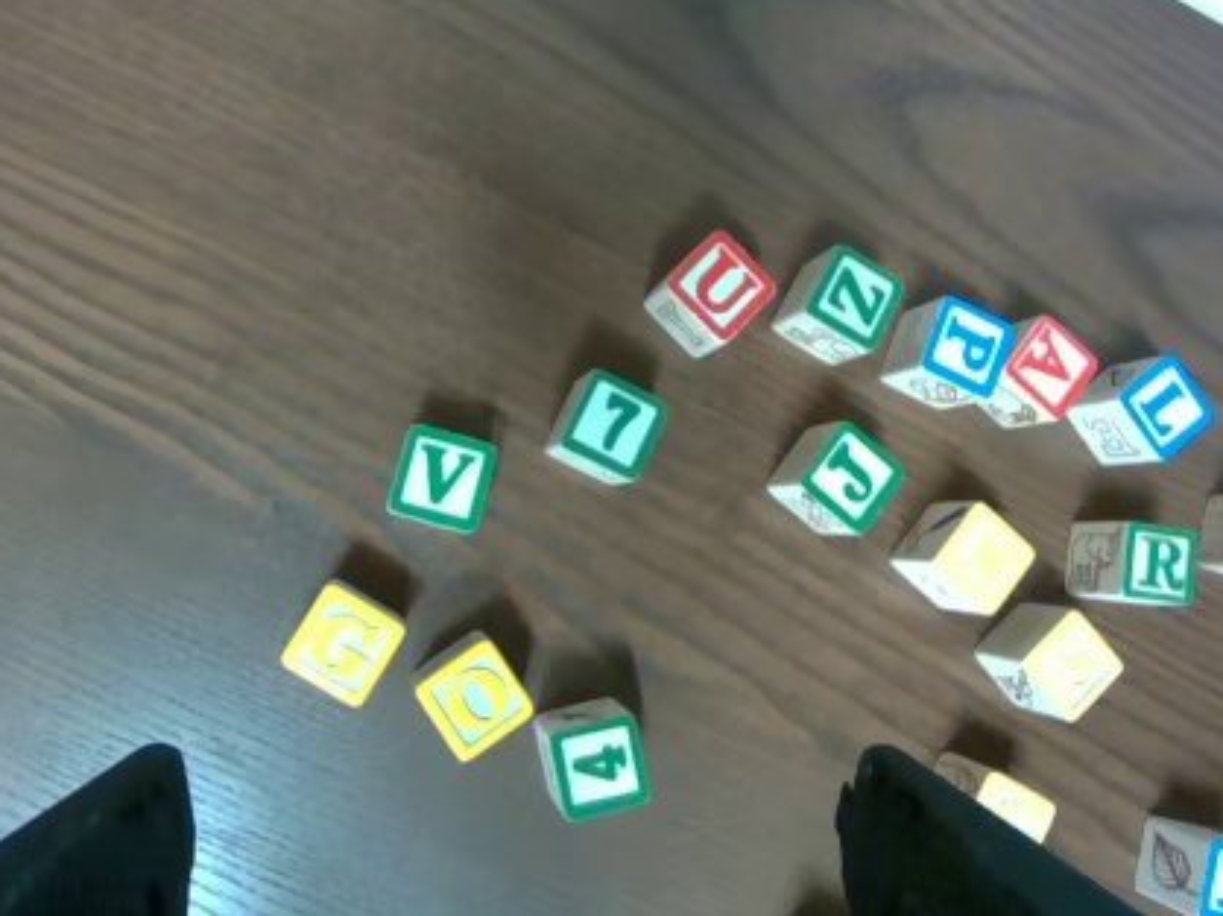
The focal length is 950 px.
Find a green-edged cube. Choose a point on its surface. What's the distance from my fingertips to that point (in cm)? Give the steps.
Where the fingertips would meet: at (499, 803), depth ≈ 9.5 cm
Green-edged cube: at (449, 463), depth ≈ 31.3 cm
Forward = object depth - fingertip depth = 31.3 - 9.5 = 21.8 cm
Right of the fingertips ≈ -1.9 cm
Down from the fingertips ≈ -3.5 cm
Total distance = sqrt(forward^2 + right^2 + down^2) = sqrt(21.8^2 + (-1.9)^2 + (-3.5)^2) = 22.2 cm
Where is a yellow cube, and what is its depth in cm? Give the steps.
Position in the image: (349, 636)
Opposite edges: (319, 685), (370, 600)
Span in pixels = sqrt((370 - 319)^2 + (685 - 600)^2) = 99 px
Real span ≈ 3.2 cm
Depth = focal length * real span / span in pixels = 950 * 3.2 / 99 = 30.7 cm
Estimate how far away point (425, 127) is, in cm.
35.0
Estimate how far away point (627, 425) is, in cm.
32.3
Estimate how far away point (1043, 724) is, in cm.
37.0
